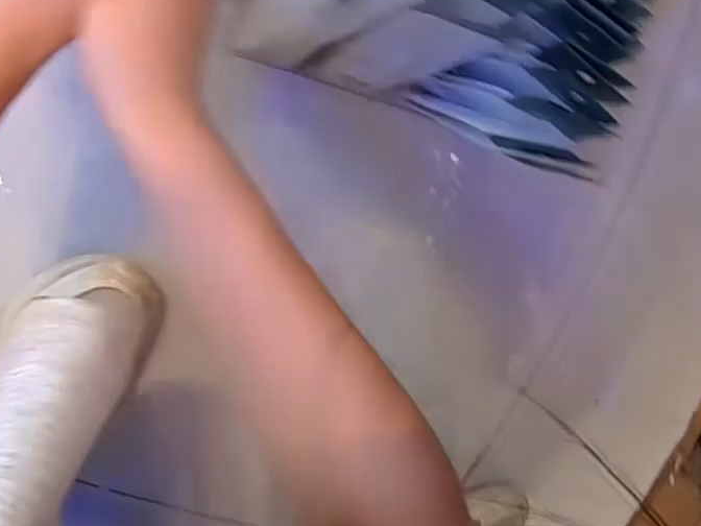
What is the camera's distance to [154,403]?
521mm

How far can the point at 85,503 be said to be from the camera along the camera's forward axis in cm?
55.2

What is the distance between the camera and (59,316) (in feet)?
0.843

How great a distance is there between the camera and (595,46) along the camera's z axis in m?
0.315

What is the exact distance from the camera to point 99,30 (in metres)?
0.246

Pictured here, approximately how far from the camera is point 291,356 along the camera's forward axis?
0.806ft

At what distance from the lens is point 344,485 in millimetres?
242

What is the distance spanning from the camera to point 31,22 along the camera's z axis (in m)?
0.255
